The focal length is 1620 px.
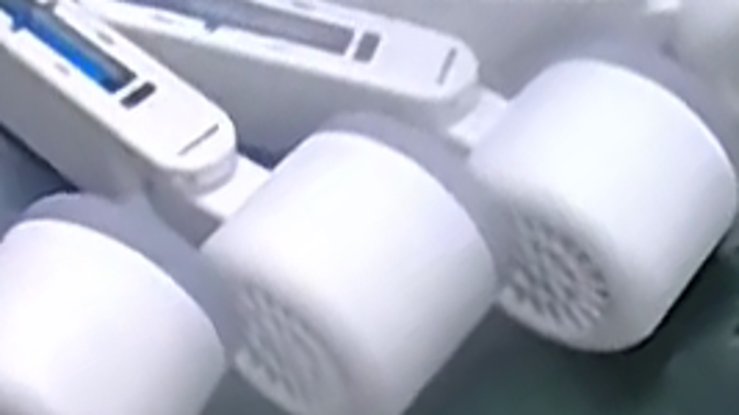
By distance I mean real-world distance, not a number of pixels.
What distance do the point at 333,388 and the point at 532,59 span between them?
0.321ft

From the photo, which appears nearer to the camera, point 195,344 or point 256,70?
point 195,344

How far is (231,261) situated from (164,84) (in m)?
0.051

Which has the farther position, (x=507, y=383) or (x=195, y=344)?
(x=507, y=383)

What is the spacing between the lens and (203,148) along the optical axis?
374mm

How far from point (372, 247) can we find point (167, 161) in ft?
0.170

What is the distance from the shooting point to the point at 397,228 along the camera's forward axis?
0.365m

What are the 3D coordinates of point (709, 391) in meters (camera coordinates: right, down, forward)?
(0.082, 0.044, 0.399)

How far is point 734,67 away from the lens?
42.3cm

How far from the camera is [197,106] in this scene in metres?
0.377

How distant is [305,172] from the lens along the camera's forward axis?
37.5 cm

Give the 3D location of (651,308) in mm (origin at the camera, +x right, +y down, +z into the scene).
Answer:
(64, 23, 377)

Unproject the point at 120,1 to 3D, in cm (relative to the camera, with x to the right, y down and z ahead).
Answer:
(-6.3, -5.2, 40.3)

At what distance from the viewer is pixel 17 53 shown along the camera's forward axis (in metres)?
0.388

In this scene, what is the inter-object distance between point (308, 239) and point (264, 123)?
44mm

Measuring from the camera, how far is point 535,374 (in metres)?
0.397

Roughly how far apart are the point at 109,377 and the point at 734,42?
18.2 centimetres

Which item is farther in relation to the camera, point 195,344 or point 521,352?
point 521,352

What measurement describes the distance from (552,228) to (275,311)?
65 mm

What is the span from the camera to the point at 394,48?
0.397 m

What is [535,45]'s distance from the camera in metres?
0.405
